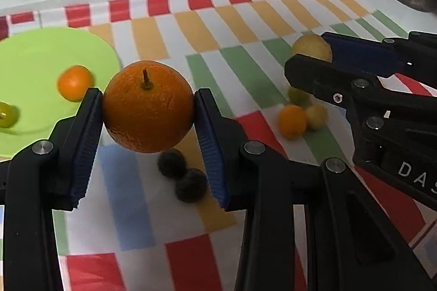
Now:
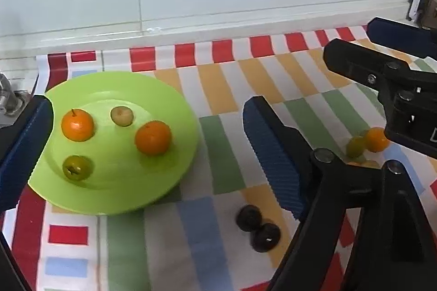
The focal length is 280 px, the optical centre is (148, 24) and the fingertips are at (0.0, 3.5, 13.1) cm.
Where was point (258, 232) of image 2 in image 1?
[181, 178]
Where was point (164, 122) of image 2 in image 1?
[85, 66]
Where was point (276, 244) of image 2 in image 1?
[202, 193]
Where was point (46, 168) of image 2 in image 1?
out of view
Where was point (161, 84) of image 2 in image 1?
[94, 37]
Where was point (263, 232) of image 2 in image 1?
[187, 177]
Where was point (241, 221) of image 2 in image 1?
[164, 166]
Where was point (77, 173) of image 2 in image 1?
[2, 118]
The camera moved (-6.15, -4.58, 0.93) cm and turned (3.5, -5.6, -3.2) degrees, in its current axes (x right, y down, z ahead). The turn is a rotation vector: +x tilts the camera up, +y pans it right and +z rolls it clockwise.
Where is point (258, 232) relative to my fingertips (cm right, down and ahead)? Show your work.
Match in image 1: (181, 178)
Lens distortion: too large to triangulate
Depth ≈ 18.7 cm
Right of the camera ≈ 10.0 cm
Down from the camera ≈ 18.9 cm
From the fingertips = (right, down, depth) − fingertips = (10.0, 18.9, 18.7) − (0.0, 3.5, 13.1) = (10.0, 15.4, 5.6) cm
Between the fingers? no
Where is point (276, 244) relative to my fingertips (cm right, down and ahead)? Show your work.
Match in image 1: (202, 193)
Lens distortion: too large to triangulate
Depth ≈ 17.4 cm
Right of the camera ≈ 11.6 cm
Down from the camera ≈ 19.9 cm
From the fingertips = (right, down, depth) − fingertips = (11.6, 19.9, 17.4) − (0.0, 3.5, 13.1) = (11.6, 16.4, 4.3) cm
Between the fingers? no
